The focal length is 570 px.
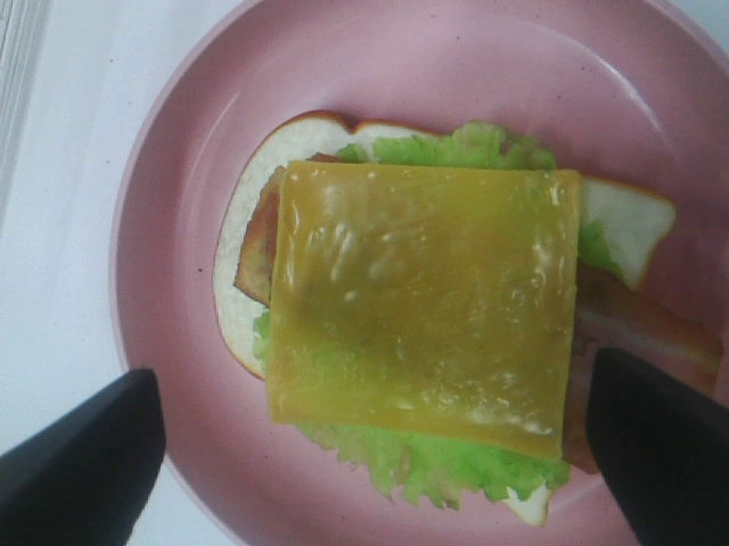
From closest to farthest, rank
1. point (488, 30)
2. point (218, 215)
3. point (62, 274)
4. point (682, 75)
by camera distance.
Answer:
point (682, 75)
point (488, 30)
point (218, 215)
point (62, 274)

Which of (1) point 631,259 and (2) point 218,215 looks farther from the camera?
(2) point 218,215

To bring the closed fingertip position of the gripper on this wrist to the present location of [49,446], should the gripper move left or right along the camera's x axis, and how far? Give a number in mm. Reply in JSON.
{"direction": "left", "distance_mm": 48}

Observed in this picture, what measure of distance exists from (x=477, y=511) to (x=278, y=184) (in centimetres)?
12.8

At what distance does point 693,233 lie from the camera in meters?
0.174

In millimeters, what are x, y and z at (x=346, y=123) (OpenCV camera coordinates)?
(-6, -42, 188)

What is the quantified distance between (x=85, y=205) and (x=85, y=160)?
0.058 feet

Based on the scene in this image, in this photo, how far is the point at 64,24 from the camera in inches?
8.89

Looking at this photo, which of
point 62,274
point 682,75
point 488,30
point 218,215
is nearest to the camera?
point 682,75

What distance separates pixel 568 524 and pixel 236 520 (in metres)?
0.108

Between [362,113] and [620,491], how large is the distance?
13.7 cm

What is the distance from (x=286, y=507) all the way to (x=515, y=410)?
0.300 feet

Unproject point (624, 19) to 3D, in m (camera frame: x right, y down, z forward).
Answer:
(0.073, -0.065, 0.162)

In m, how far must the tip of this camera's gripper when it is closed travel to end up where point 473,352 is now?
0.049

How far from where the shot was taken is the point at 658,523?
0.096 meters

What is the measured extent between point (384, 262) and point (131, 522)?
0.287 ft

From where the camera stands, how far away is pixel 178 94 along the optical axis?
0.185m

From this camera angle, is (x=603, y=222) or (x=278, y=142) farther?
(x=278, y=142)

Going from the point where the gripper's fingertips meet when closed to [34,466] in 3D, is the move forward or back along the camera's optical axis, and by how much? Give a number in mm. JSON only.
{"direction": "back", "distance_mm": 39}

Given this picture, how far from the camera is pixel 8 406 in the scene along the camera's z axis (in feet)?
0.811

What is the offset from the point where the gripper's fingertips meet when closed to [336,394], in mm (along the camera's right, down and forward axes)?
(-8, 11, 48)

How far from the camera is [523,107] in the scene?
0.609ft

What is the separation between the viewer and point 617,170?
0.590 feet

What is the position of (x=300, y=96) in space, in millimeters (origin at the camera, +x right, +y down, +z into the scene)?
(-22, -54, 199)

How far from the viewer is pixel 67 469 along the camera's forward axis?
0.085 meters

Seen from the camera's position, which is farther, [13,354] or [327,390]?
[13,354]

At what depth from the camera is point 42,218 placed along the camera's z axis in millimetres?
235
